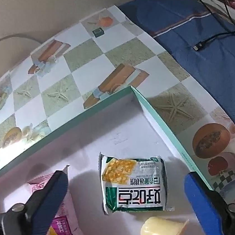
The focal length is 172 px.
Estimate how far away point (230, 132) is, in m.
0.186
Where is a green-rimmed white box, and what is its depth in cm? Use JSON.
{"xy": [149, 108], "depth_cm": 19.5}
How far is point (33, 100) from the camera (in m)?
0.277
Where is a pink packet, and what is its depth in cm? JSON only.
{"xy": [63, 233], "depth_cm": 14.2}
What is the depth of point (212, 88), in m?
0.216
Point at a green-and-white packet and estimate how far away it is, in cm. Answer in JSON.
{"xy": [135, 184], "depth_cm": 16.0}
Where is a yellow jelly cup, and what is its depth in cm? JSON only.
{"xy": [163, 234], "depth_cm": 13.0}
